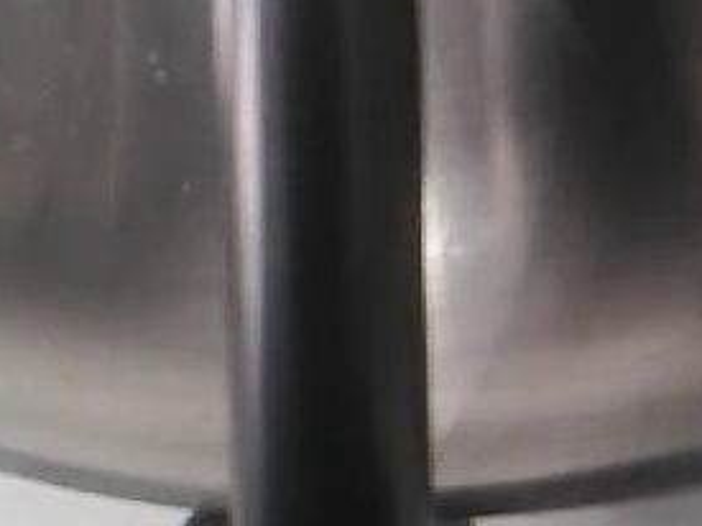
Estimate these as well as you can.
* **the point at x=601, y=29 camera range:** 4.0 in
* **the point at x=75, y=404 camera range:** 5.5 in
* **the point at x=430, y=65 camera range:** 4.2 in
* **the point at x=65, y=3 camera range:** 4.6 in
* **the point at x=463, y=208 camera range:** 4.4 in
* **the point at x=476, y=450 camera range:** 4.8 in
